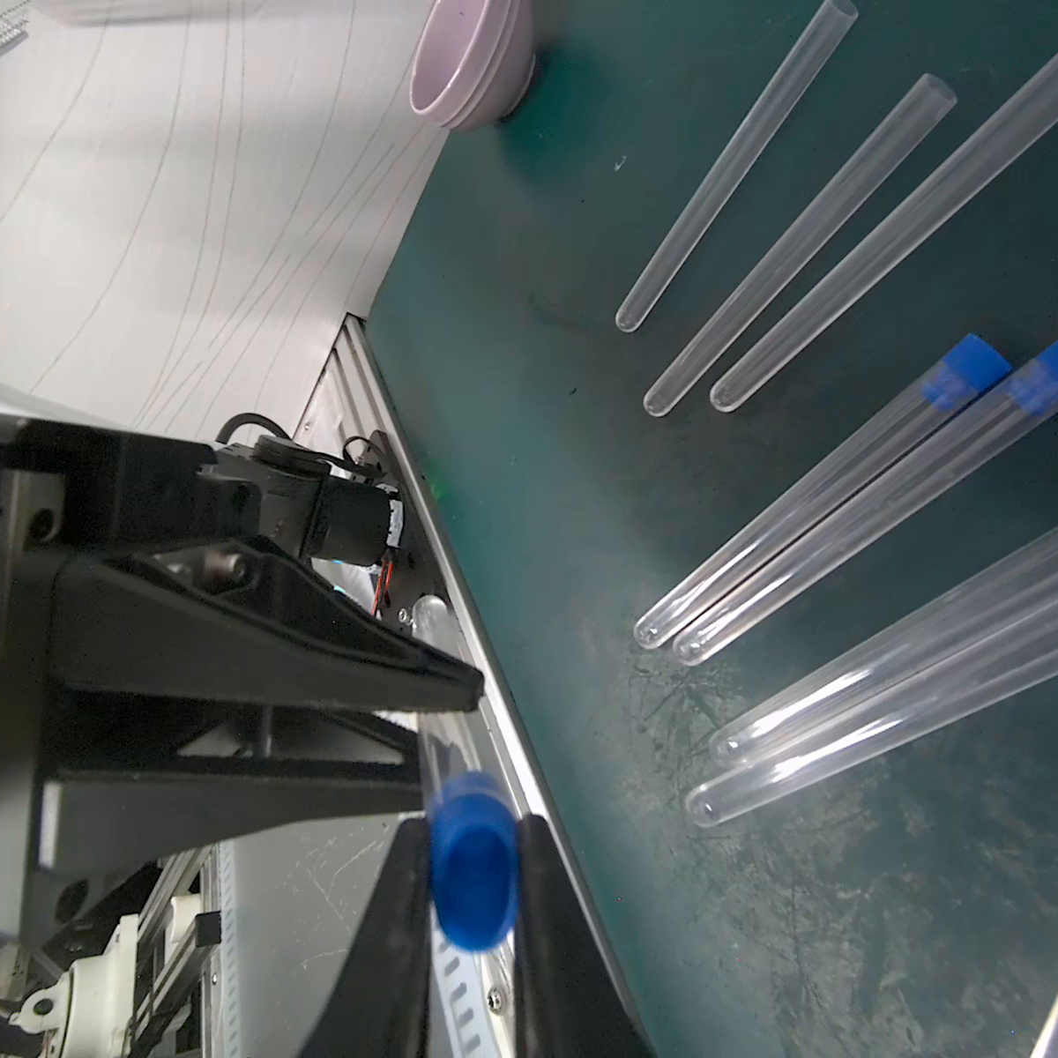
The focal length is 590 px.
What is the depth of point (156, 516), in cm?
13.0
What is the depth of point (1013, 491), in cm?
18.0
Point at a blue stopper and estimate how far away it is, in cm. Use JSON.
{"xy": [476, 865], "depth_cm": 8.4}
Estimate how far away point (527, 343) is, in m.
0.396
